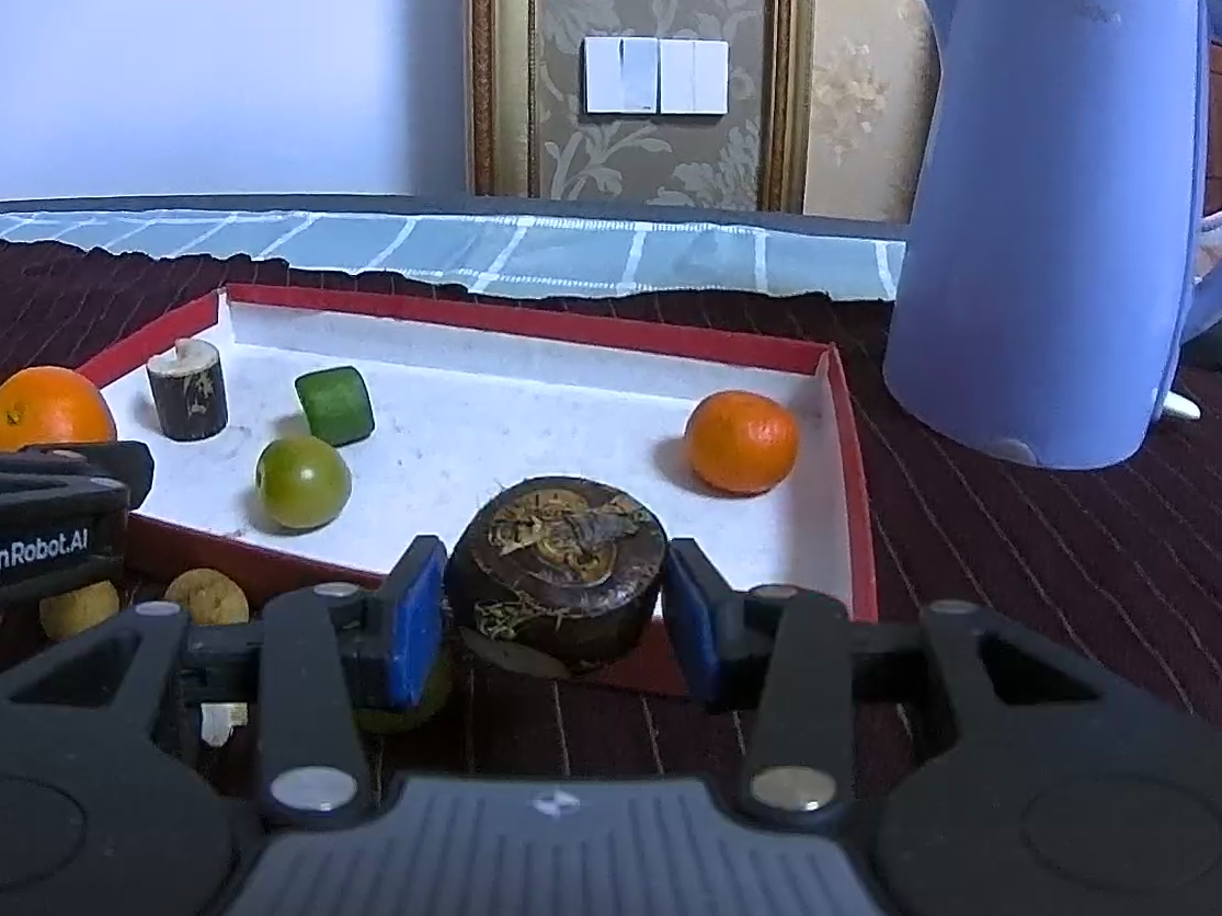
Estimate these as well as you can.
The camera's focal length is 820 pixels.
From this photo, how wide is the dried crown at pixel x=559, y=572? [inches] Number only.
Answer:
1.4
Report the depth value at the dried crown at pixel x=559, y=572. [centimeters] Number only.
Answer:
12.9
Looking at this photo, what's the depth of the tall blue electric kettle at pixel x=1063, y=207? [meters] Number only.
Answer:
0.290
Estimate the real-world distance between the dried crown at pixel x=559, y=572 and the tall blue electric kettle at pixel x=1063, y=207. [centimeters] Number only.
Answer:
28.2
